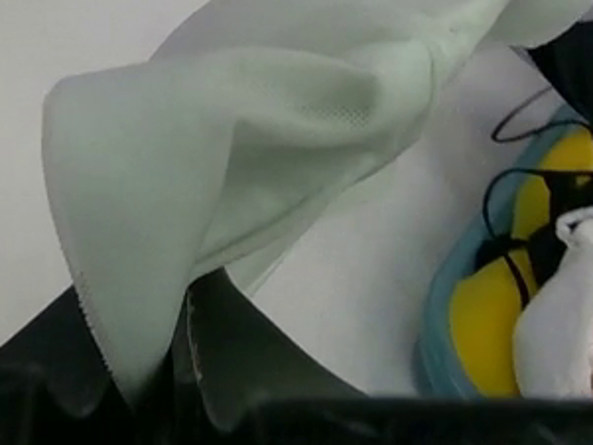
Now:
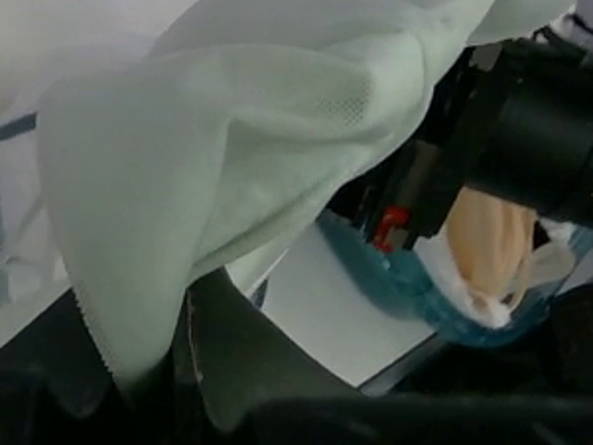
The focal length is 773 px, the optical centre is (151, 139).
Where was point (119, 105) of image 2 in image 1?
moved
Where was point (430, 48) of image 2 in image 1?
moved
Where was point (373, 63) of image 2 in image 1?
moved
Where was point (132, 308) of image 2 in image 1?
on the gripper
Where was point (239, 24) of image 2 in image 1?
moved
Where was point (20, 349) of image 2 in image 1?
on the gripper
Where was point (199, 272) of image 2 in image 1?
on the gripper
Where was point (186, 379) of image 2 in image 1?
on the gripper
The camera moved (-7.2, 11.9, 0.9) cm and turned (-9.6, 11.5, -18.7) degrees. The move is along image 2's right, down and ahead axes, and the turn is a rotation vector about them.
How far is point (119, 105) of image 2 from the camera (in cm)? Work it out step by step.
Same point in image 1: it moved, so can't triangulate
Depth by eye ≈ 10.1 cm
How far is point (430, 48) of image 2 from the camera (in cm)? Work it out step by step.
Same point in image 1: it moved, so can't triangulate
Depth by eye ≈ 11.6 cm
